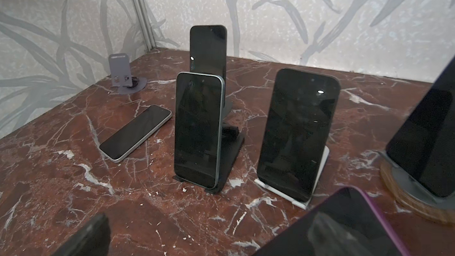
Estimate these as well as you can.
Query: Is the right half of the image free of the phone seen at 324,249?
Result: No
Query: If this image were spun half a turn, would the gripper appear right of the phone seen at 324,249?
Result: Yes
